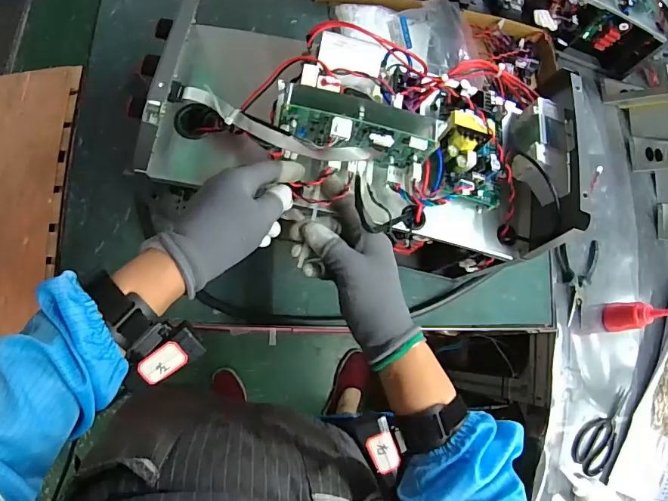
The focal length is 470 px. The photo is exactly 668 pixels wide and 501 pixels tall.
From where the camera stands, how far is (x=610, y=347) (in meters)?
0.629

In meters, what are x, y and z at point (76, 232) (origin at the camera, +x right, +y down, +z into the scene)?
(-0.353, -0.030, 0.572)

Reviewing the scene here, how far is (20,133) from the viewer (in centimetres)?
112.7

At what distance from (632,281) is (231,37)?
77.1 cm

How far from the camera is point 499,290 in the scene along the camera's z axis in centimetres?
67.8

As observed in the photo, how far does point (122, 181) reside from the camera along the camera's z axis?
2.008 ft

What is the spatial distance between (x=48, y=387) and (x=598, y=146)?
92.2 centimetres

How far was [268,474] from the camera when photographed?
372 mm

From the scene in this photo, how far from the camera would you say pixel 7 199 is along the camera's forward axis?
3.515 ft

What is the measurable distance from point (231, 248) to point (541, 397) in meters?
0.608

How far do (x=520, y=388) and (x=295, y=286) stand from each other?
1.502ft

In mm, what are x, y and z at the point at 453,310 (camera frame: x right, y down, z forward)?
(174, 82, 648)

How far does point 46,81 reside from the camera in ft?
3.810

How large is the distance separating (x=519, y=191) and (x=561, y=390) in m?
0.355

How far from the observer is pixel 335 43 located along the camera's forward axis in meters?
0.427

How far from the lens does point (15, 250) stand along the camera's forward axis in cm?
106.5

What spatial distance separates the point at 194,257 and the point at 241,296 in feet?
0.908

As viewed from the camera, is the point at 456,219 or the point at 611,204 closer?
the point at 456,219

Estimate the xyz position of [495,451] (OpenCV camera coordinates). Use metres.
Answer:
(0.146, 0.164, 0.354)
